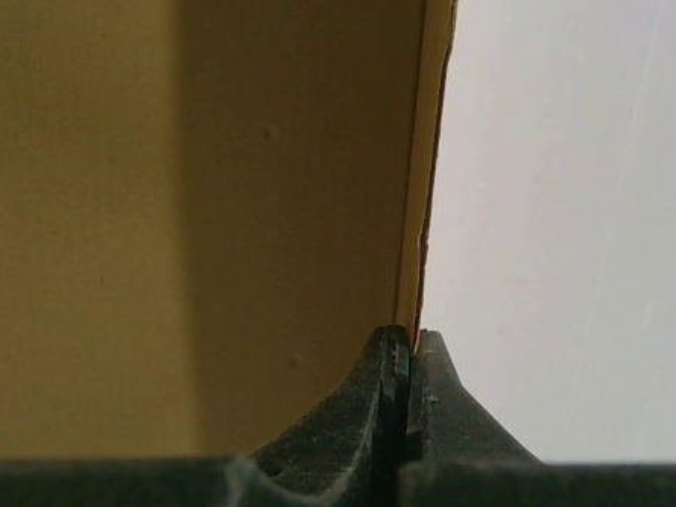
Could you estimate how far the spot at (x=14, y=340) is from the camera? -> around 19.7 centimetres
Please tell me the depth of the spot at (x=623, y=442) as seen from the camera. -> around 52.1 centimetres
What's the distance from my viewpoint to the spot at (x=503, y=447)? -> around 7.8 centimetres
Along the viewing direction, how far away is the spot at (x=325, y=28)? -> around 16.5 centimetres
Which one is closer up, the spot at (x=292, y=34) or the spot at (x=31, y=389)? -> the spot at (x=292, y=34)
